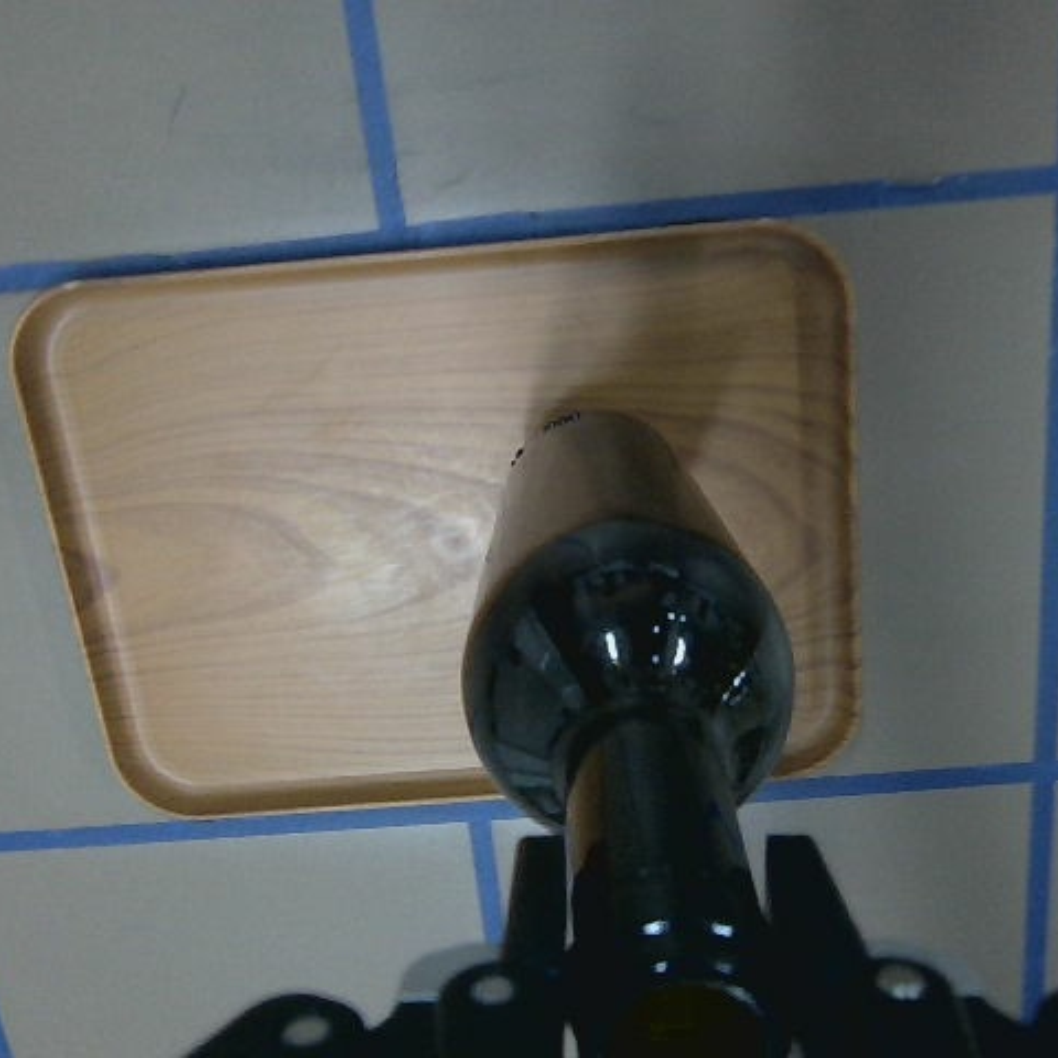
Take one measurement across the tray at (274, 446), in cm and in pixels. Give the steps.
Actual size ≈ 22.4 cm
Opposite edges: (424, 254), (466, 797)
Size in the image = √((466 − 424)² + (797 − 254)²) = 545 px
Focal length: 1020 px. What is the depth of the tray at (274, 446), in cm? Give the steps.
Depth = focal length × actual size ÷ size in the image = 1020 × 22.4 ÷ 545 = 41.9 cm
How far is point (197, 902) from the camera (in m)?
0.455
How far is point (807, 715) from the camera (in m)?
0.421
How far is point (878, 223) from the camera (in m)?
0.365
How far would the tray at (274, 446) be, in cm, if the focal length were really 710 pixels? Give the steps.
Depth = focal length × actual size ÷ size in the image = 710 × 22.4 ÷ 545 = 29.2 cm
